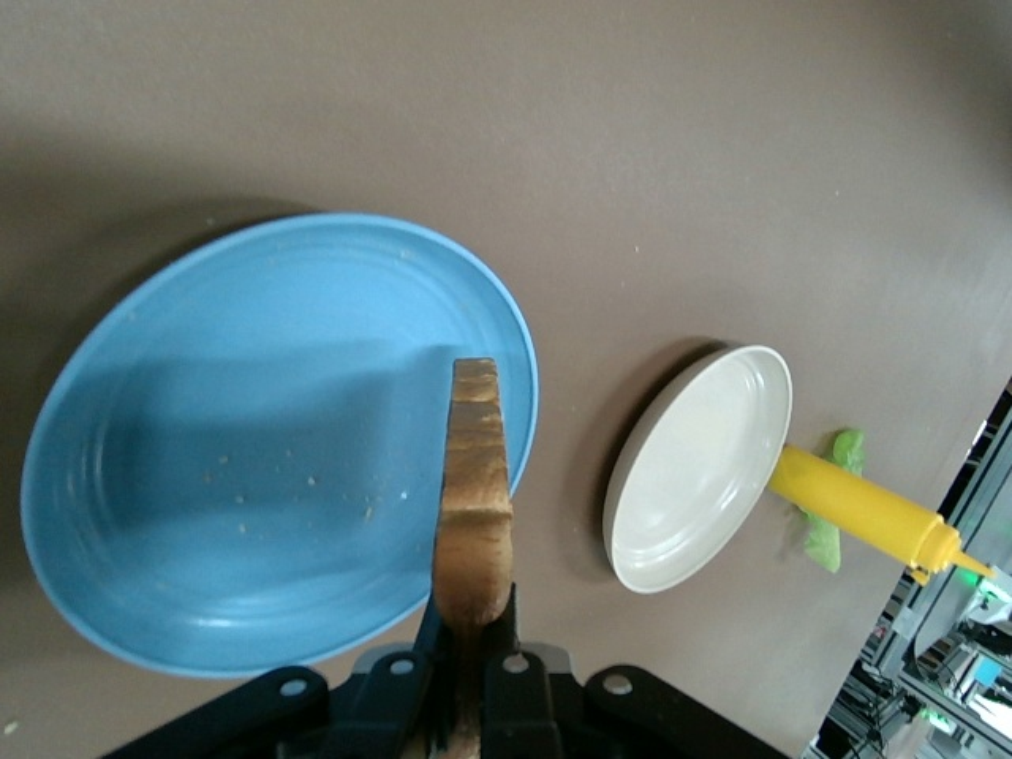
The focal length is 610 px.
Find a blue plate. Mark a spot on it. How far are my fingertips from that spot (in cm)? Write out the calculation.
Where the fingertips would meet: pixel (472, 618), depth ≈ 16.4 cm
Blue plate: pixel (233, 465), depth ≈ 23.9 cm
Forward = object depth - fingertip depth = 23.9 - 16.4 = 7.5 cm
Right of the fingertips ≈ -9.9 cm
Down from the fingertips ≈ -3.1 cm
Total distance = sqrt(forward^2 + right^2 + down^2) = sqrt(7.5^2 + (-9.9)^2 + (-3.1)^2) = 12.8 cm
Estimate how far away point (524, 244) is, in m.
0.296
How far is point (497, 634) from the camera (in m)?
0.133
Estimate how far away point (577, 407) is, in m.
0.371
